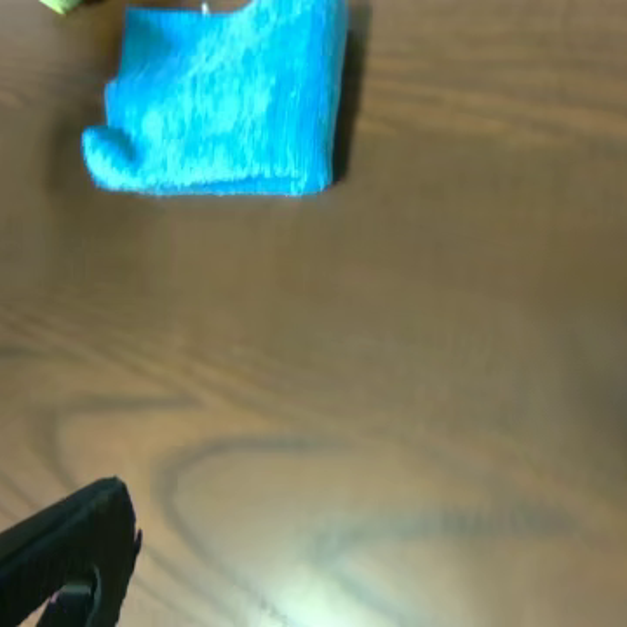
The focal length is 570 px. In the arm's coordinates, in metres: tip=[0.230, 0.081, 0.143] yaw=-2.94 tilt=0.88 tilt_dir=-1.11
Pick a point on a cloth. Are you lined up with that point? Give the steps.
Cloth: pixel (223, 87)
Going straight down, the gripper lands at: (508, 544)
Error right in the image ≈ -0.142 m
Error up in the image ≈ 0.246 m
Image right, in the arm's axes = (cos(yaw), sin(yaw)) = (cos(-2.94), sin(-2.94)) = (-0.980, -0.200)
Image up, in the arm's axes = (-sin(yaw), cos(yaw)) = (0.200, -0.980)
Move = error right × image right + error up × image up = -0.142 × (-0.980, -0.200) + 0.246 × (0.200, -0.980) = (0.188, -0.213) m
New position = tip + move = (0.230, 0.081) + (0.188, -0.213) = (0.418, -0.132) m
Length of the move = √(0.188² + (-0.213)²) = 0.284 m
Lined up (within 0.02 m)? 0.284 ≥ 0.02, so no
